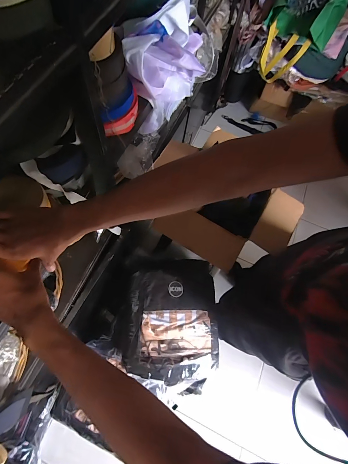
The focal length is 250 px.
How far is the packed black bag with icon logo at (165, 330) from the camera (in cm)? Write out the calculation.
Edges: (168, 260), (168, 386)
Real size ≈ 41.3 cm
Apparent size = 386 − 260 = 126 px
Depth = focal length × real size / apparent size = 250 × 41.3 / 126 = 81.9 cm
